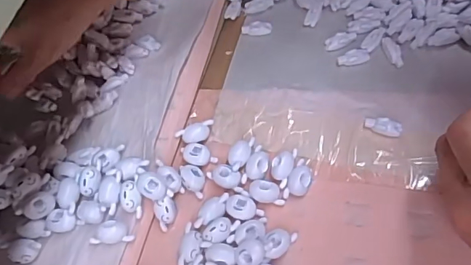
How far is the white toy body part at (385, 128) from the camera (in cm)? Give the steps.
Edges: (364, 120), (402, 131)
Real span ≈ 3.2 cm
Apparent span = √((402 − 364)² + (131 − 120)²) = 40 px
Focal length ≈ 450 px
Distance = focal length × real span ÷ apparent span = 450 × 3.2 ÷ 40 = 36.0 cm
